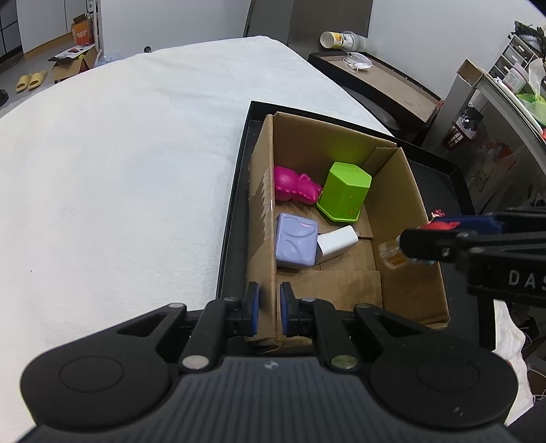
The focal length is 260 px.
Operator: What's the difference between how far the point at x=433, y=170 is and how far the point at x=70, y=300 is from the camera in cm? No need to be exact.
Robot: About 22 centimetres further away.
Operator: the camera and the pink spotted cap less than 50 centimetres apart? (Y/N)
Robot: I can't find the pink spotted cap in this picture.
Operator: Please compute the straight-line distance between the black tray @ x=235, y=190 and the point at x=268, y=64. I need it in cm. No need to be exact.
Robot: 38 centimetres
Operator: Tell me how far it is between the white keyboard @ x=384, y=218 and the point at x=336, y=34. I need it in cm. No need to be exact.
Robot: I can't answer that: there isn't a white keyboard in the photo.
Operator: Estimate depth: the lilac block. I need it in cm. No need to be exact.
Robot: Somewhere near 22 centimetres.
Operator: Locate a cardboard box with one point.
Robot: x=413, y=218
